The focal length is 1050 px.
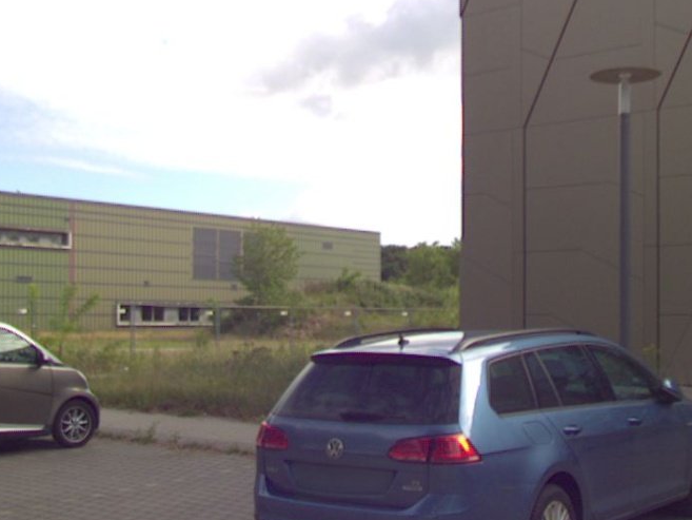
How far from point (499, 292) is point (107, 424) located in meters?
9.26

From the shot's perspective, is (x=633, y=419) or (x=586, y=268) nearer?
(x=633, y=419)

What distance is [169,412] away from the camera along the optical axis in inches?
631

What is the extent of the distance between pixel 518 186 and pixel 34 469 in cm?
1260

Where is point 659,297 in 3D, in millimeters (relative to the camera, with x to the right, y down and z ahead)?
(5618, 678, 19062)

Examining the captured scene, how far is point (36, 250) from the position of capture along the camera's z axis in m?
75.6

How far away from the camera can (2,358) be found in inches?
505

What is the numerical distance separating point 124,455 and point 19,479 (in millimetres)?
1816

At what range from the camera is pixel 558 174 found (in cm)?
2045

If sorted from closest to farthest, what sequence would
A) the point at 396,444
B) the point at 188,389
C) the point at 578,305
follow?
the point at 396,444, the point at 188,389, the point at 578,305

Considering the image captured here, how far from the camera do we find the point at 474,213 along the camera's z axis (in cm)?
2169

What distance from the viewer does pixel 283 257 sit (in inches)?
2808

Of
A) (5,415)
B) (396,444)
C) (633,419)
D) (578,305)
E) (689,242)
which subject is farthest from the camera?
(578,305)

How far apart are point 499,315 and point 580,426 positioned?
49.0ft

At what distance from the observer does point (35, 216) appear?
76035mm

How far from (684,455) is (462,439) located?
2.79m

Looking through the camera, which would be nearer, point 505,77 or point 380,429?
point 380,429

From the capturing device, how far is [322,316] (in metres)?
72.1

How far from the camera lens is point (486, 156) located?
848 inches

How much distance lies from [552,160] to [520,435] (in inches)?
605

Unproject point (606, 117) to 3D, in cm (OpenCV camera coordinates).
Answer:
(484, -256, 1994)

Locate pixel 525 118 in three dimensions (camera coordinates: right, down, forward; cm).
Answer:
(353, -269, 2104)

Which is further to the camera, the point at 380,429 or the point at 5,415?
the point at 5,415
